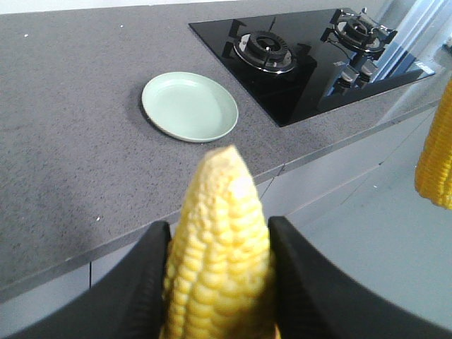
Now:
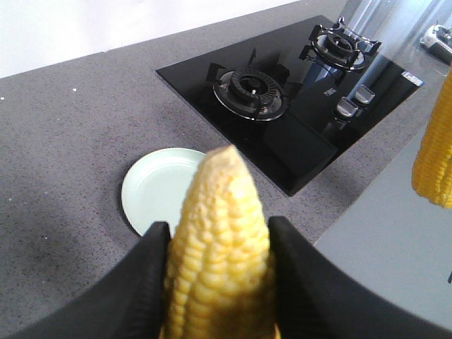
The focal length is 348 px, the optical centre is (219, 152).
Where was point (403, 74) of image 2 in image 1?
[416, 63]
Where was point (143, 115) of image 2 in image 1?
[171, 51]
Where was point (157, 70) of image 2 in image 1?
[189, 24]
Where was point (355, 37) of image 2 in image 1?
[373, 25]
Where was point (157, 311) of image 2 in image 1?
on the gripper
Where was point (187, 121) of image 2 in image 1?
[206, 62]
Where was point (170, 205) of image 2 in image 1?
[179, 111]
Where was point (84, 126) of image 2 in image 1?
[124, 50]
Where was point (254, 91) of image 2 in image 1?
[268, 48]
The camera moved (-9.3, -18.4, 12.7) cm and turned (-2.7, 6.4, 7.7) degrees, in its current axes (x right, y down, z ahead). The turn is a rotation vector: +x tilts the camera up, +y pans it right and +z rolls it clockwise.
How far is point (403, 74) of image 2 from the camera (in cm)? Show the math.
Match in image 1: (416, 63)
Lens distortion: small
Corrected for the turn = (416, 63) rotated by (2.7, -6.4, -7.7) degrees = (356, 28)
Disparity in x = 356 - 403 = -47 px
Pixels from centre = 356 - 219 = 137 px
Depth = (focal length × move right - pixels from centre × move ahead) / disparity = (348 × (-9.3) - 137 × 12.7) / (-47) = (-3236.4 - 1739.9) / (-47) = -4976.3 / (-47) = 105.9 cm
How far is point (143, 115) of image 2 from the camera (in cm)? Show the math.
Match in image 1: (171, 51)
Lens distortion: small
Corrected for the turn = (171, 51) rotated by (2.7, -6.4, -7.7) degrees = (115, 41)
Disparity in y = 41 - 115 = -74 px
Pixels from centre = 41 - 152 = -111 px
Depth = (focal length × move down - pixels from centre × move ahead) / disparity = (348 × (-18.4) - (-111) × 12.7) / (-74) = (-6403.2 - (-1409.7)) / (-74) = -4993.5 / (-74) = 67.5 cm
